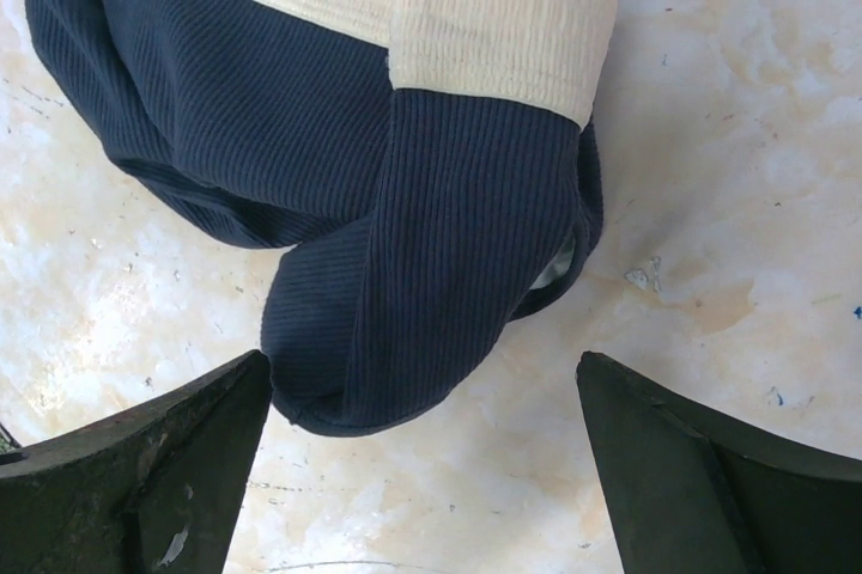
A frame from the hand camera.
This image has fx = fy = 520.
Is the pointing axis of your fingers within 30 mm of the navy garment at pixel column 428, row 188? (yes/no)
no
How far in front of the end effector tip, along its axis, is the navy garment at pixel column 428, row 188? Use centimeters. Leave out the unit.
2.0
